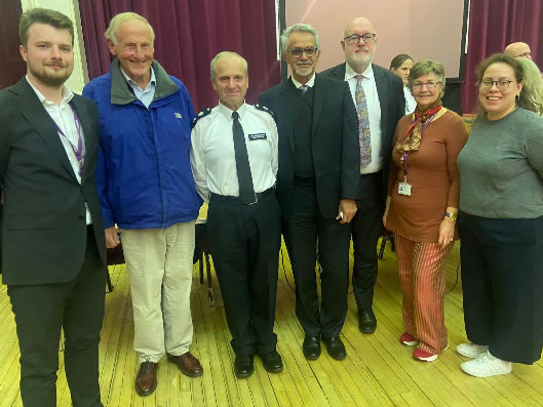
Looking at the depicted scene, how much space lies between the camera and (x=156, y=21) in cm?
457

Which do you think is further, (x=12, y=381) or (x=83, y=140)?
(x=12, y=381)

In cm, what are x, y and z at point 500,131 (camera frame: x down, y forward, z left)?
(-32, 200, -101)

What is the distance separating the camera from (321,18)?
501 centimetres

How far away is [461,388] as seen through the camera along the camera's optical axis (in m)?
2.25

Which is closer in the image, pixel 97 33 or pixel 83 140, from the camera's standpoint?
pixel 83 140

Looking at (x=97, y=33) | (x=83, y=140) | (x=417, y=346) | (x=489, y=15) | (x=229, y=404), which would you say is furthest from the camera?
(x=489, y=15)

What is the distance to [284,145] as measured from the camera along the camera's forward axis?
2245 mm

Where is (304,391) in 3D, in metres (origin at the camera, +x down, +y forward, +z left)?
(0.94, 2.28, -0.16)

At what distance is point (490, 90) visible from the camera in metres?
1.97

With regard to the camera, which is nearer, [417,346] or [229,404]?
[229,404]

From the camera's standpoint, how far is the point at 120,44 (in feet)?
6.55

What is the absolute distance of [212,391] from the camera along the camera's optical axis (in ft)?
7.64

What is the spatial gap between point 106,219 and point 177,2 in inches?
128

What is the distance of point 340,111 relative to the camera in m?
2.25

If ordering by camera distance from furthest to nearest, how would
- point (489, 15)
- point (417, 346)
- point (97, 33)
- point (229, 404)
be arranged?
point (489, 15) > point (97, 33) > point (417, 346) > point (229, 404)

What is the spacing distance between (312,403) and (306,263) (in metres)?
0.68

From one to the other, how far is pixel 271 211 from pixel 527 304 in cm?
128

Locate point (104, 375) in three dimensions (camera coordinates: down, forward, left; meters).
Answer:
(0.94, 2.51, 0.91)

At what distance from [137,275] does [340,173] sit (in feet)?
3.70

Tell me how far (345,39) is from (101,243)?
1668 mm

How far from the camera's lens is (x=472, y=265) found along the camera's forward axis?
2.27 m

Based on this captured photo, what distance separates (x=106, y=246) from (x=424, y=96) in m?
1.61
